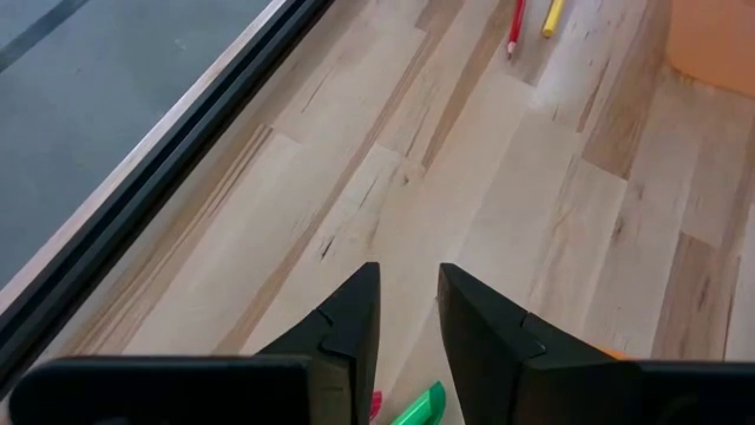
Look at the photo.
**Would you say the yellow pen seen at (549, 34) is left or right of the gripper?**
right

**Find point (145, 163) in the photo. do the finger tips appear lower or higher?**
lower

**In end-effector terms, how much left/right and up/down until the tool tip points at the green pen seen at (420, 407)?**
right: 0.012 m, then down: 0.116 m

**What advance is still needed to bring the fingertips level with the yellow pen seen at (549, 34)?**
0.266 m

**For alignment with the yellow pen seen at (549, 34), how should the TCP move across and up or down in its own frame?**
right: 0.135 m, then up: 0.091 m

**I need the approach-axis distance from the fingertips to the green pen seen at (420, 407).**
0.065 m

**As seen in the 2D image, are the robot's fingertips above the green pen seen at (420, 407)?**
yes

